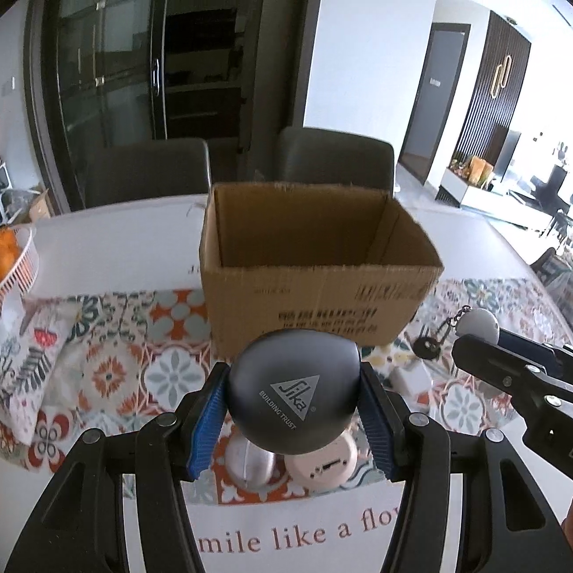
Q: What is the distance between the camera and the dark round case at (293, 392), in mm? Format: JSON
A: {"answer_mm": 97}
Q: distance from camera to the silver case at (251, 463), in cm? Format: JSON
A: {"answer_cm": 21.9}
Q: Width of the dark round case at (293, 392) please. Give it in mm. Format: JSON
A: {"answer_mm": 53}
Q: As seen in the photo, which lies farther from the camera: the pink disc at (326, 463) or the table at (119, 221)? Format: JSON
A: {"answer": "table"}
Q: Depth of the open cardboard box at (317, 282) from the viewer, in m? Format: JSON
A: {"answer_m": 0.231}
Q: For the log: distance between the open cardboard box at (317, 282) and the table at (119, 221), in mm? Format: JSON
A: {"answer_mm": 497}
